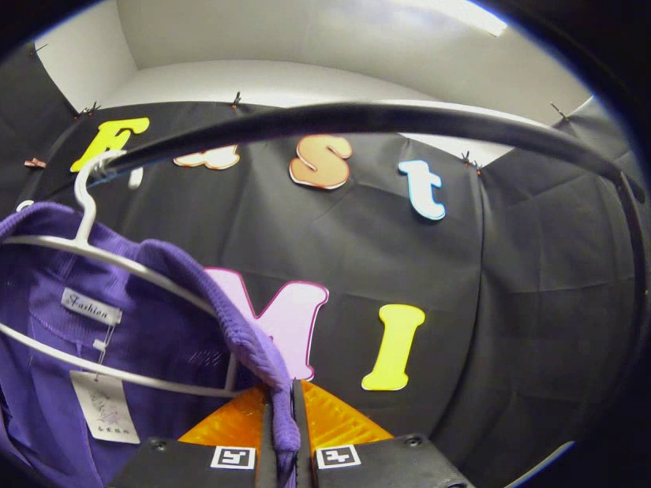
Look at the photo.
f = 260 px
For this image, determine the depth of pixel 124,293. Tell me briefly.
The camera sees pixel 124,293 at a depth of 0.141m.
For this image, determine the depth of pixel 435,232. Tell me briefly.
The camera sees pixel 435,232 at a depth of 0.828m.
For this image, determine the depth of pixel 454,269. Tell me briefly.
The camera sees pixel 454,269 at a depth of 0.806m.
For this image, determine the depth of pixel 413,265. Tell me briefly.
The camera sees pixel 413,265 at a depth of 0.758m.
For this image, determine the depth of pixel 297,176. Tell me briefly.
The camera sees pixel 297,176 at a depth of 0.747m.
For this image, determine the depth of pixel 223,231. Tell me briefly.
The camera sees pixel 223,231 at a depth of 0.639m.
